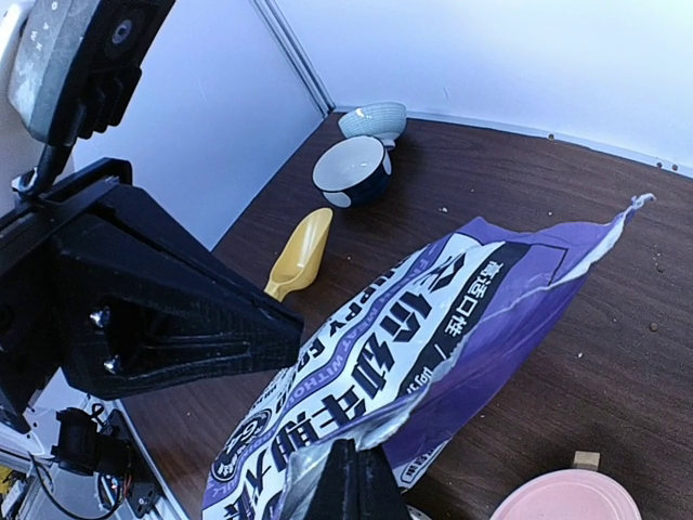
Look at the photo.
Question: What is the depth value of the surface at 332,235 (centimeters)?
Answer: Roughly 52.7 cm.

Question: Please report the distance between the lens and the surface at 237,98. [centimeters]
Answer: It's 63.4 cm away.

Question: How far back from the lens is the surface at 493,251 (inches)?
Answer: About 6.0 in.

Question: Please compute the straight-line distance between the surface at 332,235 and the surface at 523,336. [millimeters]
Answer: Roughly 434 mm in a straight line.

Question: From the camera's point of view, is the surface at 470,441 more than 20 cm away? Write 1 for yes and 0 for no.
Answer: 1

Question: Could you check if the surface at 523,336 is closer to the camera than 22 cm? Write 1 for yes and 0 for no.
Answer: 1

